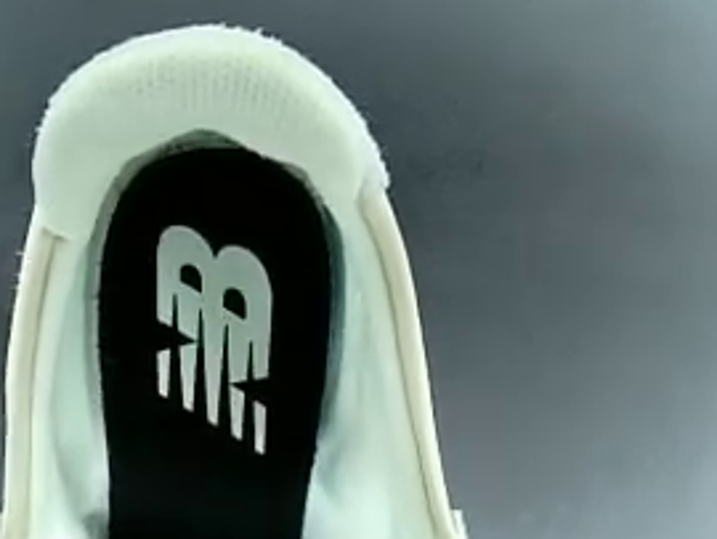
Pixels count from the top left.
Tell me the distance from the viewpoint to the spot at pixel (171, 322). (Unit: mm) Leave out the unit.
136
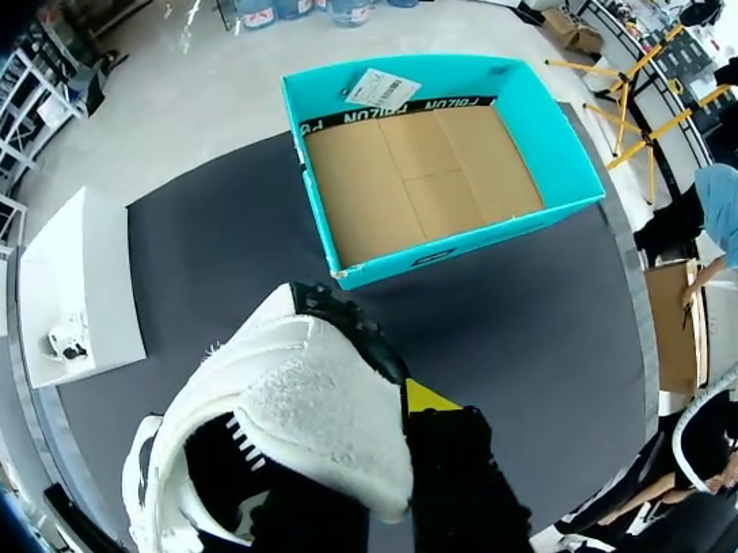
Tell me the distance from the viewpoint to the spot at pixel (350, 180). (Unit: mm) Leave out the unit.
440
